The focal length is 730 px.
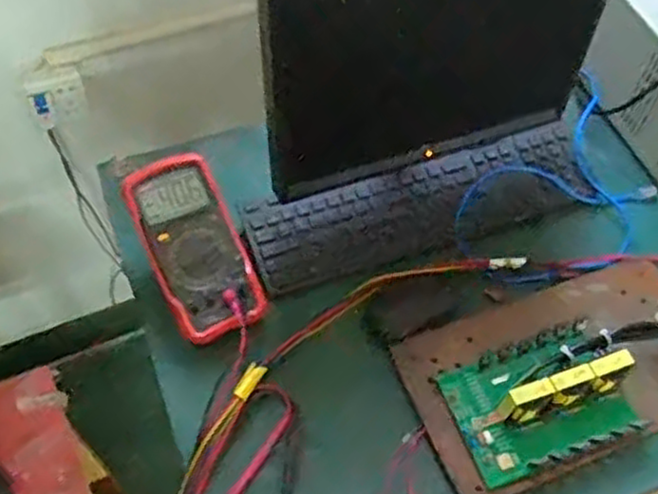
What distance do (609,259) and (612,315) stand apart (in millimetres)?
81

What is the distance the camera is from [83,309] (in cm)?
151.4

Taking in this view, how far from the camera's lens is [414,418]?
75.9cm

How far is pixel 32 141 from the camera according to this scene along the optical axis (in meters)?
1.25

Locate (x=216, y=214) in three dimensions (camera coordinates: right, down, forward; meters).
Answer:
(-0.125, -0.036, 0.808)

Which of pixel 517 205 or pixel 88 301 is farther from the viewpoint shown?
pixel 88 301

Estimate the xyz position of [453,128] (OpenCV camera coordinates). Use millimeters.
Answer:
(151, -144, 892)

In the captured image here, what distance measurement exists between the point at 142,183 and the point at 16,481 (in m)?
0.40

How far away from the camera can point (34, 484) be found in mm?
892

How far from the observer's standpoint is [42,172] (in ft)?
4.26

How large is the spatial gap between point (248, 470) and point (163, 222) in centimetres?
27.3

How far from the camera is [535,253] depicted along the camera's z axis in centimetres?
91.0

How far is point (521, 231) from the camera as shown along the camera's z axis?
3.003 feet

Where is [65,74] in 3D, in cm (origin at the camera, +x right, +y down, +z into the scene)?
(-36.7, -24.0, 102.0)

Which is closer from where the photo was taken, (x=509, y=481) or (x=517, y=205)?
(x=509, y=481)

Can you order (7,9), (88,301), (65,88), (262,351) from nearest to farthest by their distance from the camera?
(262,351), (65,88), (7,9), (88,301)

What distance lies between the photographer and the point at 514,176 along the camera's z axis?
0.91 m

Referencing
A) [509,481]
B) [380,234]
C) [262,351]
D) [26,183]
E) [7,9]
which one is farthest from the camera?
[26,183]

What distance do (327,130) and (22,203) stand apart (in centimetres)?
74.5

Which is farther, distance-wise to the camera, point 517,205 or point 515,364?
point 517,205

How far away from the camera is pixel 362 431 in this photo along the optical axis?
2.481 feet

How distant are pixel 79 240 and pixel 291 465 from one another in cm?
83.8

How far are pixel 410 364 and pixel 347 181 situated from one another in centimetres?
23.5
